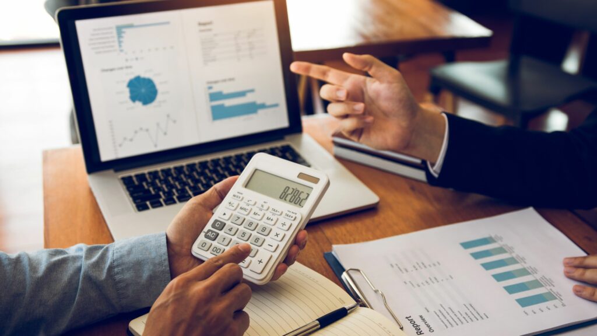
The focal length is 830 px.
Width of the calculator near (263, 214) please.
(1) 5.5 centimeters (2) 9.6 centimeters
(2) 9.6 centimeters
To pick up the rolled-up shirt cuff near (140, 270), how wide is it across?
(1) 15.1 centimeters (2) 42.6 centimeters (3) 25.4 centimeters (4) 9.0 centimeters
(4) 9.0 centimeters
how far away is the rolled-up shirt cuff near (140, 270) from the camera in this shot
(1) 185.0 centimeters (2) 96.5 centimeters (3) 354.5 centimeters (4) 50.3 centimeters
(2) 96.5 centimeters
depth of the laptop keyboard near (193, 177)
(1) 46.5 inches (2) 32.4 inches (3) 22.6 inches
(1) 46.5 inches
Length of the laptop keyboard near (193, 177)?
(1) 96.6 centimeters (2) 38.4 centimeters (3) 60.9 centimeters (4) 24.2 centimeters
(4) 24.2 centimeters
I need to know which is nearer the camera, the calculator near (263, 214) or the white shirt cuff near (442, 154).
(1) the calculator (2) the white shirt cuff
(1) the calculator
